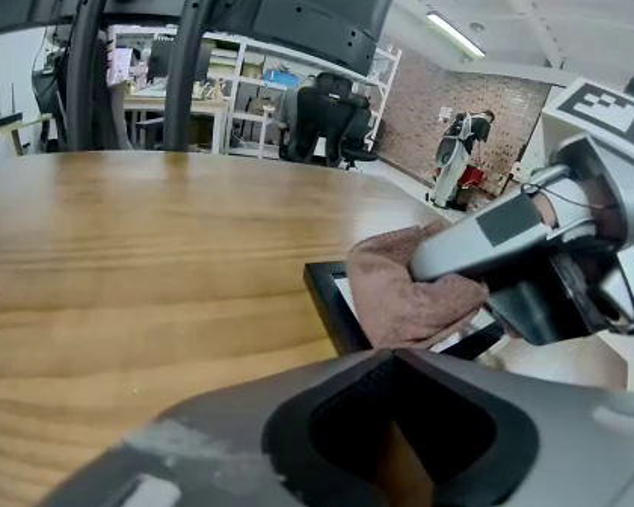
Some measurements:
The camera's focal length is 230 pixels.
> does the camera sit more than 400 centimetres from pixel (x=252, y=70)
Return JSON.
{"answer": false}
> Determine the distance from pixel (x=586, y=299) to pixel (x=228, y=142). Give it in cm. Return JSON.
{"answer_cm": 324.3}
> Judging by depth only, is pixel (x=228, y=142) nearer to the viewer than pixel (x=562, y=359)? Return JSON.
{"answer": false}
